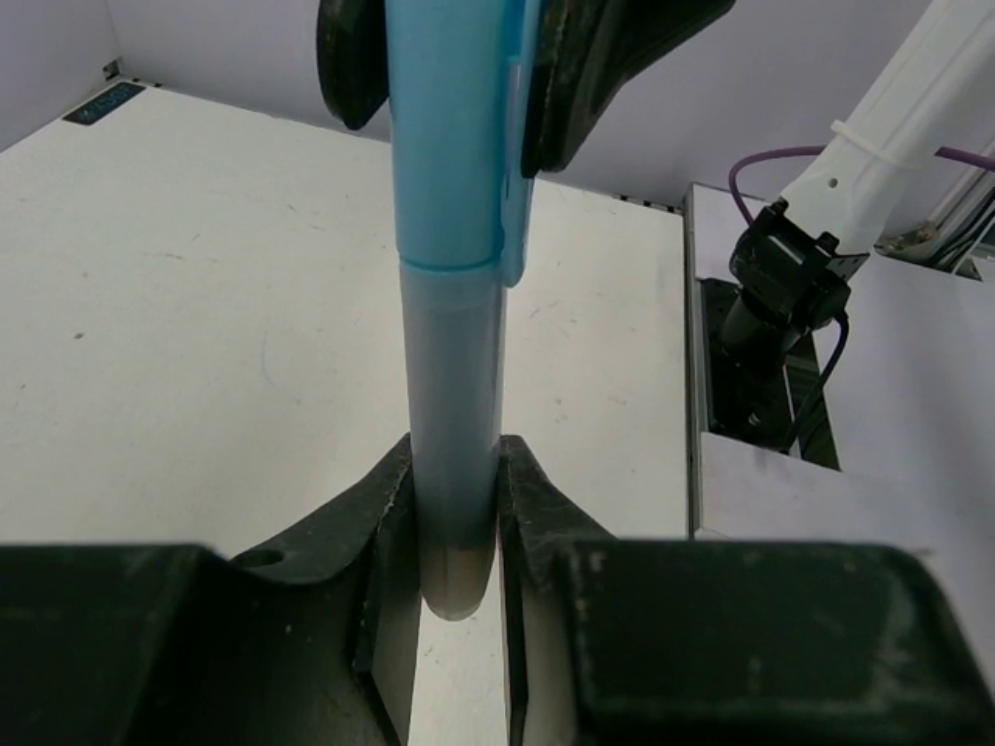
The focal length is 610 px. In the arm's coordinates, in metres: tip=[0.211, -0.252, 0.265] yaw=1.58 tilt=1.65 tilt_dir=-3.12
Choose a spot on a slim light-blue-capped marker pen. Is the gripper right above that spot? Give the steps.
Slim light-blue-capped marker pen: pixel (454, 187)
Going straight down, the gripper lands at: (415, 724)
Gap right in the image ≈ -0.009 m (measured in the arm's xy plane; from this camera angle, the point appears right of the landing spot)
Gap up in the image ≈ -0.018 m (measured in the arm's xy plane; from this camera angle, the point appears above the landing spot)
Image right, in the arm's axes = (cos(yaw), sin(yaw)) = (cos(1.58), sin(1.58)) = (-0.009, 1.000)
Image up, in the arm's axes = (-sin(yaw), cos(yaw)) = (-1.000, -0.009)
Move = gap right * image right + gap up * image up = -0.009 * (-0.009, 1.000) + (-0.018) * (-1.000, -0.009) = (0.018, -0.009) m
New position = tip + move = (0.211, -0.252) + (0.018, -0.009) = (0.229, -0.261) m
Distance to move = sqrt(0.018^2 + (-0.009)^2) = 0.02012 m
Lined up (within 0.02 m)? 0.02012 >= 0.02, so no
